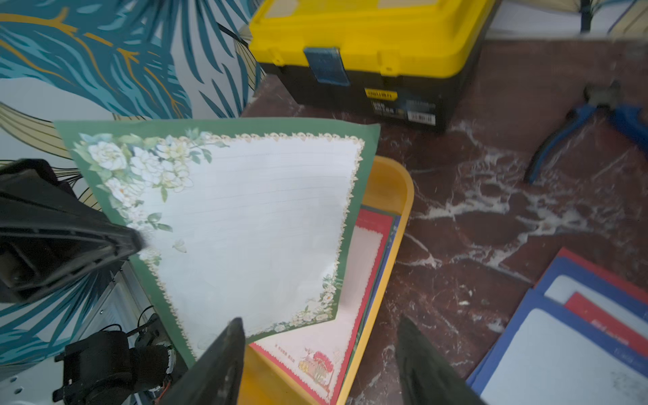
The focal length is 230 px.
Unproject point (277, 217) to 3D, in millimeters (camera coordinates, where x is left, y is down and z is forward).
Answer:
(30, 12, 168)

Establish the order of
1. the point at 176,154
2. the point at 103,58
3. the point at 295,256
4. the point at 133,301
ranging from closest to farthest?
the point at 176,154
the point at 295,256
the point at 103,58
the point at 133,301

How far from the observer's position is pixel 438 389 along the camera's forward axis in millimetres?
64

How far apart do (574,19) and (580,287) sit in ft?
1.217

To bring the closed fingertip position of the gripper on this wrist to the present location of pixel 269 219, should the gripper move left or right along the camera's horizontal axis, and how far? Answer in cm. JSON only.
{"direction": "left", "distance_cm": 3.6}

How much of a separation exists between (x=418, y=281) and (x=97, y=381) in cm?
44.6

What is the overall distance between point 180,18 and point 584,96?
2.416ft

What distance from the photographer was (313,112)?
1.655 ft

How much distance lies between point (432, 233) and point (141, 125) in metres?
0.330

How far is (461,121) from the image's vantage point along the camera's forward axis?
14.04 inches

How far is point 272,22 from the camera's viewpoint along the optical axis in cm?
36.1

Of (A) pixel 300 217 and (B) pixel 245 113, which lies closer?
(A) pixel 300 217

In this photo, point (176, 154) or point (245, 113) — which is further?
point (245, 113)

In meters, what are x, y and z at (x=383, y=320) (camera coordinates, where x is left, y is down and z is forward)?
(-0.087, 0.150, 0.304)

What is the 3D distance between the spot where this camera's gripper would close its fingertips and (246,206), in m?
0.092

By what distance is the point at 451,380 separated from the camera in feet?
0.208

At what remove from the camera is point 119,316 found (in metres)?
0.533

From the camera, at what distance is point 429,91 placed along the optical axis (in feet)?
0.906

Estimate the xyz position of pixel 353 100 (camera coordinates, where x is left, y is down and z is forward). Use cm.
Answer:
(-6.2, -16.1, 39.8)

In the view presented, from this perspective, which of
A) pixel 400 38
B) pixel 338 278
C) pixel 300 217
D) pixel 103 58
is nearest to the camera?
pixel 300 217

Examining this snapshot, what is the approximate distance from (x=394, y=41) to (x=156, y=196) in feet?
0.901

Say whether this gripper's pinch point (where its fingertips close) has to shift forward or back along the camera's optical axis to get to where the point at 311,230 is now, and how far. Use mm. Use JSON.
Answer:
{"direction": "forward", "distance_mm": 88}

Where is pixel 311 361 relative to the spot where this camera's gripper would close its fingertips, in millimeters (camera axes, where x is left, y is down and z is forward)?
(10, 158, 219)

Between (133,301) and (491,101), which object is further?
(133,301)

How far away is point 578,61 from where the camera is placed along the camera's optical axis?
31.6 cm

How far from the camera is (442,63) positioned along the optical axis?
9.28 inches

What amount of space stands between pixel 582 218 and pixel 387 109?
0.268m
